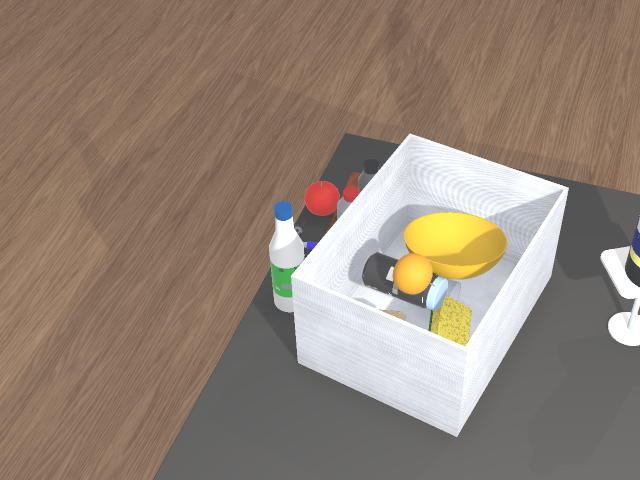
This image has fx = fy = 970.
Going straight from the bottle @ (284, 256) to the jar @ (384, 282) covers 18 centimetres.
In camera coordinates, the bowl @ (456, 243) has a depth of 173 centimetres.
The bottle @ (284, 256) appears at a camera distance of 165 centimetres.
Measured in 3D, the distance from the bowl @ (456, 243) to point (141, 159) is 176 centimetres.
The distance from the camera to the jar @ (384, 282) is 162 centimetres.
